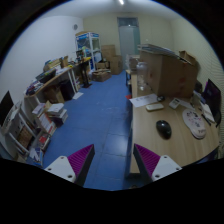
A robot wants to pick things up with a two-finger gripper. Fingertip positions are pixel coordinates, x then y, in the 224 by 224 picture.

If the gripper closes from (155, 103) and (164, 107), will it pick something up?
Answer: No

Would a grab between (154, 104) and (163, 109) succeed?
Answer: Yes

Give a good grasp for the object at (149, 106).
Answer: [[154, 103], [158, 112]]

